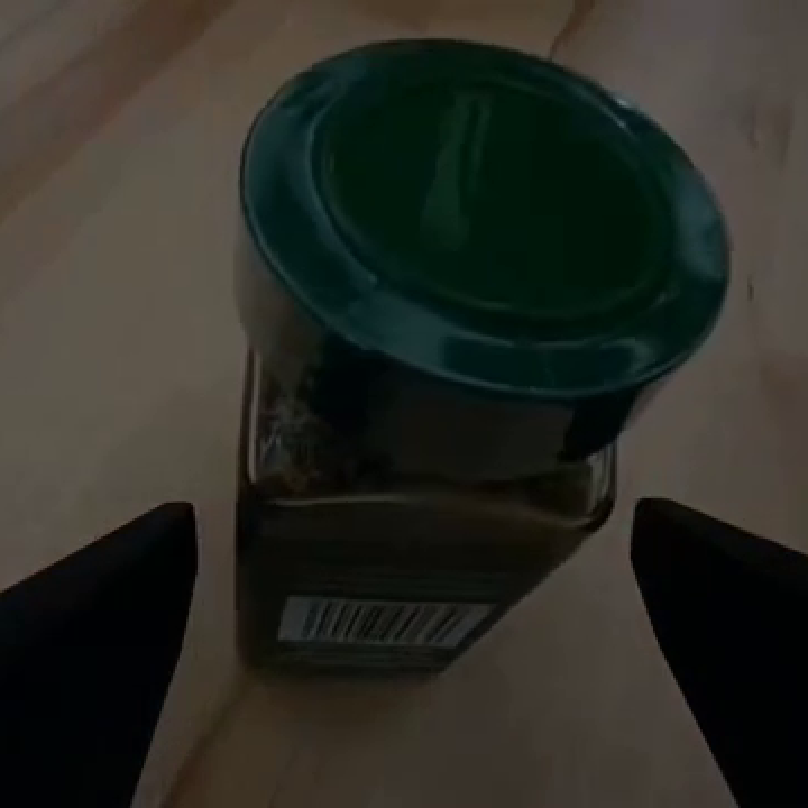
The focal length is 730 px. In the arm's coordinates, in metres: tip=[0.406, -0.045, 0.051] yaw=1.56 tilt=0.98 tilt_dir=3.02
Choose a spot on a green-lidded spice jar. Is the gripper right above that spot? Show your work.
Green-lidded spice jar: at (485, 248)
Where the gripper would land: (420, 537)
Gap right in the image ≈ -0.008 m, after correcting for the viewing angle (in raw pixels, the point is right of the landing spot)
Gap up in the image ≈ -0.001 m
Image right, in the arm's axes = (cos(yaw), sin(yaw)) = (cos(1.56), sin(1.56)) = (0.011, 1.000)
Image up, in the arm's axes = (-sin(yaw), cos(yaw)) = (-1.000, 0.011)
Move = gap right · image right + gap up · image up = -0.008 · (0.011, 1.000) + (-0.001) · (-1.000, 0.011) = (0.001, -0.008) m
Target = tip + move = (0.406, -0.045) + (0.001, -0.008) = (0.407, -0.053) m
Distance to move = √(0.001² + (-0.008)²) = 0.008 m
Lined up (within 0.02 m)? 0.008 < 0.02, so yes
